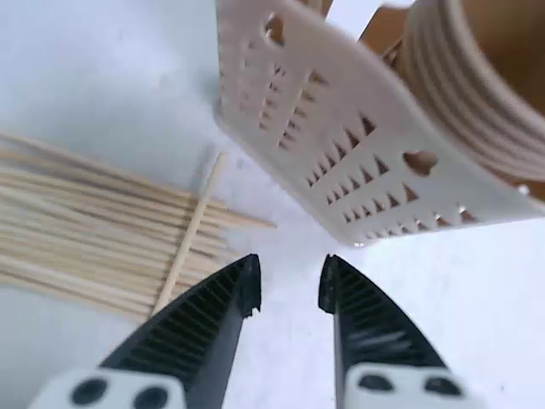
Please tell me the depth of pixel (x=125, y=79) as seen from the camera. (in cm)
The depth is 26.2cm.
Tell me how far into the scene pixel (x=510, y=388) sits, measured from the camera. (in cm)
Close to 25.7cm.
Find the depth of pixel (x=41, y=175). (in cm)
Its depth is about 23.9cm.
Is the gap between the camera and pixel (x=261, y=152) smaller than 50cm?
Yes
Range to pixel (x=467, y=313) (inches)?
10.4in or so.
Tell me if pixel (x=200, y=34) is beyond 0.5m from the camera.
No
